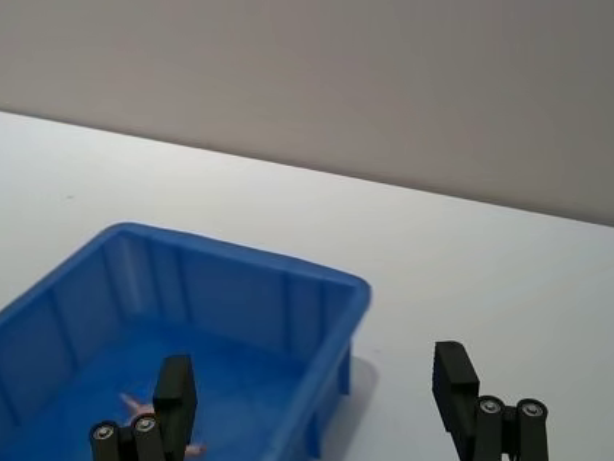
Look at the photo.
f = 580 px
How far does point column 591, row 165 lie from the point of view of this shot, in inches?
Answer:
18.6
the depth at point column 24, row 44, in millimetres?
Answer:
640
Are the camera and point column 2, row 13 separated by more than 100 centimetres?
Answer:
No.
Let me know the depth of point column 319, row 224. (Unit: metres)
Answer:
0.491
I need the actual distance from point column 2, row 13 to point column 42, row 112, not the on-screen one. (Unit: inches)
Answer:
4.6
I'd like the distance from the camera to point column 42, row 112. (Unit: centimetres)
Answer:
68.4
